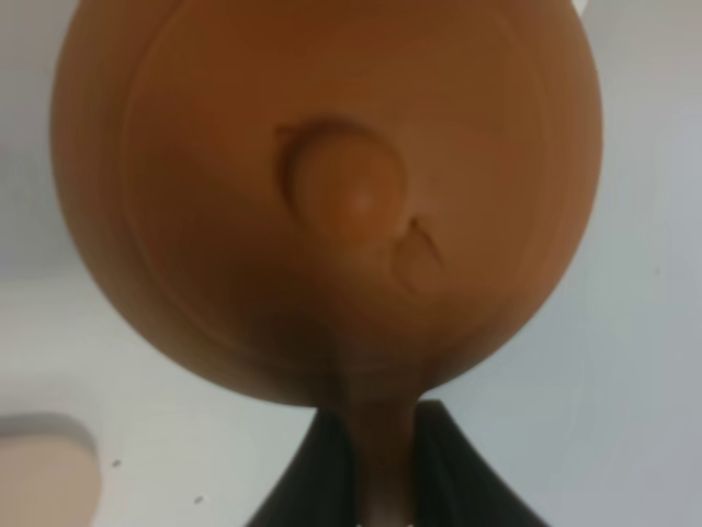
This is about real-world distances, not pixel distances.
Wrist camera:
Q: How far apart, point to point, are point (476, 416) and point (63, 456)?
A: about 22.2 cm
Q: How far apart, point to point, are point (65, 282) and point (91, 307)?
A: about 1.8 cm
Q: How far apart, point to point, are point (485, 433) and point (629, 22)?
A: about 23.4 cm
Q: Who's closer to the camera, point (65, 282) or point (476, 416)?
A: point (65, 282)
